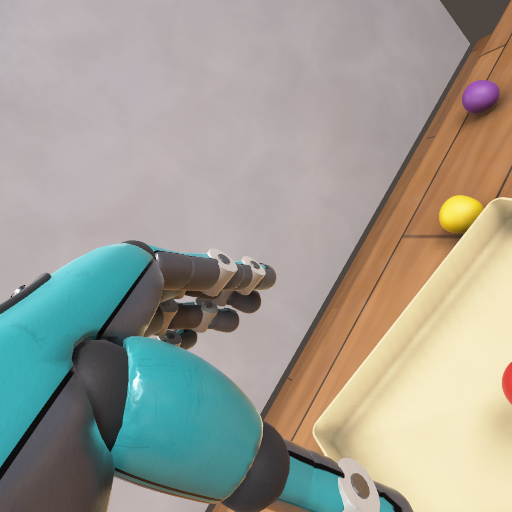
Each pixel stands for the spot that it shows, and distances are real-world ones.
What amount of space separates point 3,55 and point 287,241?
4.419 ft

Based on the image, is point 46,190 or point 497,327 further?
point 46,190

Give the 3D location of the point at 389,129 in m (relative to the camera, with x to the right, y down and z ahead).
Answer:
(0.745, -0.705, 2.144)

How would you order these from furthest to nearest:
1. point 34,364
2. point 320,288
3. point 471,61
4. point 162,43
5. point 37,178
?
point 471,61, point 320,288, point 162,43, point 37,178, point 34,364

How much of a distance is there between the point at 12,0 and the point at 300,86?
1.209 meters

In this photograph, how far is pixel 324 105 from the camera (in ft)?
6.418

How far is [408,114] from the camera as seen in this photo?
2.199 meters

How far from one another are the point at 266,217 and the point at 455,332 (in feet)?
5.022

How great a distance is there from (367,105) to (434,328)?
1.970m

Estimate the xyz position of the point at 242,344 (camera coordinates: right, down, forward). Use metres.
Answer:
(-0.064, 0.420, 1.825)

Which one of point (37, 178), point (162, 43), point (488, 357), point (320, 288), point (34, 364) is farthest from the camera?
point (320, 288)

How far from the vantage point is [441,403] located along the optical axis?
1.036 ft

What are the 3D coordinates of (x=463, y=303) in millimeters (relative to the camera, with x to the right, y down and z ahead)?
(191, 44, 354)

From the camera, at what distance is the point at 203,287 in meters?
0.107

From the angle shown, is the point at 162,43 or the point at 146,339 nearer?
the point at 146,339

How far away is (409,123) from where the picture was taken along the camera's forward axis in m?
2.205

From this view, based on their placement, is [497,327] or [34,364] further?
[497,327]

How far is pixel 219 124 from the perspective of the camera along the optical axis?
1726mm

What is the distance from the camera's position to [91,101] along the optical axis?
4.926 ft

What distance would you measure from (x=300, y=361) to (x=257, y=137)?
1.095 m

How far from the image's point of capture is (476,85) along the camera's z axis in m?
0.481

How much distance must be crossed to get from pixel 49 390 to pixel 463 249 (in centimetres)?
38.2

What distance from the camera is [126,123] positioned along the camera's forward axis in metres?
1.560
